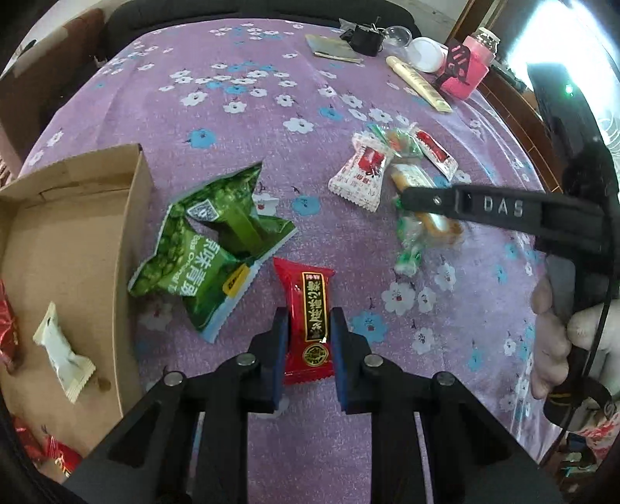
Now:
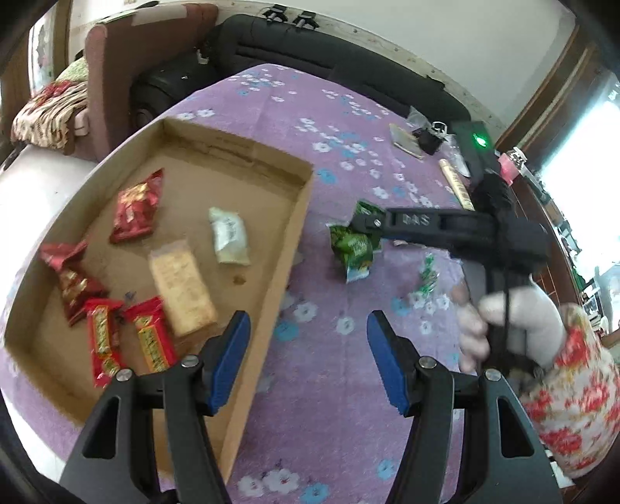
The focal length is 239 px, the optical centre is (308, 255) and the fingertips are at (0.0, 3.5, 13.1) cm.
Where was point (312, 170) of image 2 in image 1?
[140, 152]
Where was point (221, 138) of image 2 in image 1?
[41, 178]
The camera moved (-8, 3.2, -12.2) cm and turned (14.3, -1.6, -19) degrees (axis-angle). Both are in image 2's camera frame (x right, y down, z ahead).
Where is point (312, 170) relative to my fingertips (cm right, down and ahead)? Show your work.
Same point in image 1: (140, 152)
Lens distortion: too large to triangulate
Depth ≈ 25.0 cm
Right of the camera ≈ 0.5 cm
Down from the camera ≈ -9.3 cm
Offset = (right, down, depth) - fingertips = (0.5, -9.3, 25.0) - (0.0, 3.5, 13.1) = (0.5, -12.8, 11.9) cm
Would closing now pinch that exact spot? no
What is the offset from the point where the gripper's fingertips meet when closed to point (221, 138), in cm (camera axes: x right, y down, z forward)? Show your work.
Same point in image 1: (41, 178)
Lens distortion: too large to triangulate
Depth ≈ 23.3 cm
Right of the camera ≈ -9.8 cm
Down from the camera ≈ -13.2 cm
Offset = (right, down, depth) - fingertips = (-9.8, -13.2, 23.3) - (0.0, 3.5, 13.1) = (-9.8, -16.7, 10.2) cm
Would closing now pinch that exact spot? no
